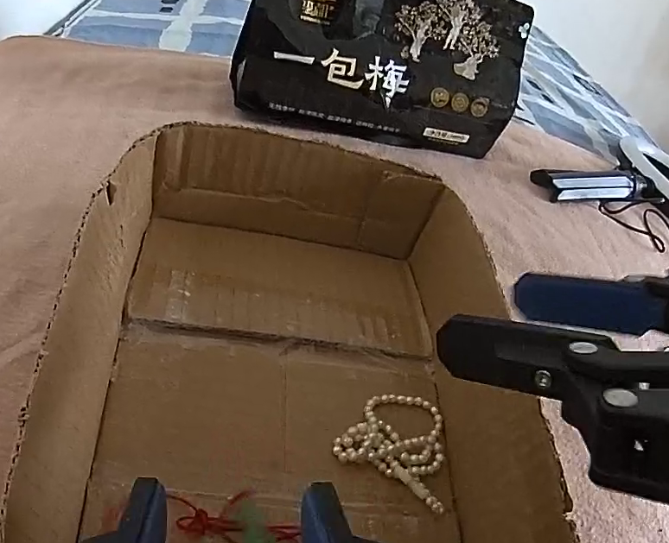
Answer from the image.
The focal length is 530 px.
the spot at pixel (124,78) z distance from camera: 41.4 centimetres
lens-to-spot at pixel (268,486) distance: 19.5 centimetres
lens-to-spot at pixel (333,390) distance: 23.9 centimetres
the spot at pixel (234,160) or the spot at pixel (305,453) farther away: the spot at pixel (234,160)
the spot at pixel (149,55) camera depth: 45.0 centimetres
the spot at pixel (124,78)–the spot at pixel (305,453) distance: 35.7 centimetres
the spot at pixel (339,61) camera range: 39.0 centimetres
